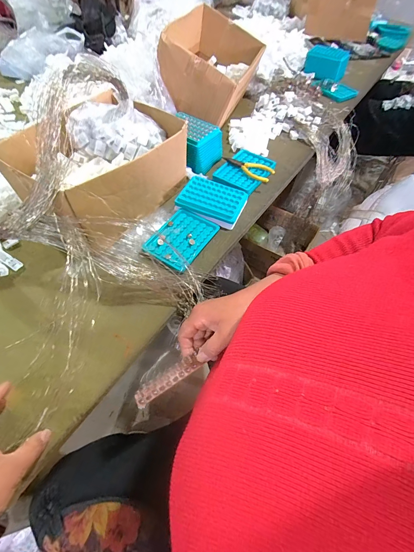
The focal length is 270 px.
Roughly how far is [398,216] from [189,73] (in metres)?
0.55

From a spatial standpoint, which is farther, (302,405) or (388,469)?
(302,405)

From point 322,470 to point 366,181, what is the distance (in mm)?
2037

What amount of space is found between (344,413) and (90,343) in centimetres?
35.5

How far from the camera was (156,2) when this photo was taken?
3.473 ft

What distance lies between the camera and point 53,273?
1.597 ft

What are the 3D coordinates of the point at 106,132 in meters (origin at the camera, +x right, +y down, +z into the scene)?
(-0.172, -0.246, 0.467)

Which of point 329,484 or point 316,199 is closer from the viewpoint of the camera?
point 329,484

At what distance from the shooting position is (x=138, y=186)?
1.581 ft

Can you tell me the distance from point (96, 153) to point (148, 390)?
0.41 meters

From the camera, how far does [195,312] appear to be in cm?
36.6

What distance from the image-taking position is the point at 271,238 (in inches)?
53.23

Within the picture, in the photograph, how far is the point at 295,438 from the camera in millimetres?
175

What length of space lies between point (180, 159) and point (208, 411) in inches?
18.82

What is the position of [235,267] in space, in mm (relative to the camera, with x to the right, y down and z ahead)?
(115, -35, 1090)

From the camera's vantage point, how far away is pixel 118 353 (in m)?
0.40

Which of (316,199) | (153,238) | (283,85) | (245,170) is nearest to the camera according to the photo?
(153,238)

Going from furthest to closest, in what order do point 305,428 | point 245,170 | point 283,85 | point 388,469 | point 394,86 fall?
point 394,86
point 283,85
point 245,170
point 305,428
point 388,469

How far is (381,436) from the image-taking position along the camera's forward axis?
0.15 metres

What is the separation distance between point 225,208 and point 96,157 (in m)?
0.26

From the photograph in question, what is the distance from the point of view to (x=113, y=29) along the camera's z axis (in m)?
1.09

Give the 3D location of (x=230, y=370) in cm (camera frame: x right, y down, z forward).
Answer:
(2.1, 8.6, 24.7)

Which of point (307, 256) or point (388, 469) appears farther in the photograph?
point (307, 256)
